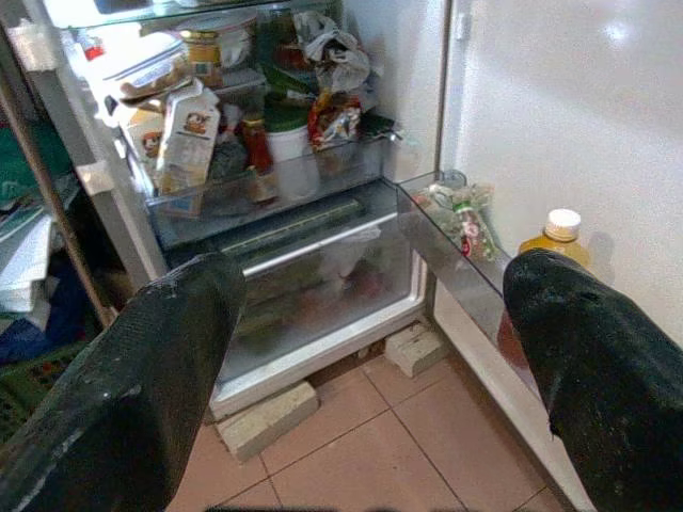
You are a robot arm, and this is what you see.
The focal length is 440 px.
1. What is the depth value of pixel x=419, y=141? Give it in centimetres.
Approx. 74.8 cm
2. Which is the more distant of pixel x=172, y=33 and pixel x=226, y=394?
Pixel x=226, y=394
3. How far from the camera would you say pixel x=364, y=449 is? Give it in centimetres.
Approx. 83.7 cm
4. Next: depth of pixel x=236, y=368 minus depth of pixel x=439, y=208. Give it in centimetres.
Approx. 20.3 cm
5. what depth is pixel x=336, y=41 at
Give it in centimetres.
Approx. 74.5 cm
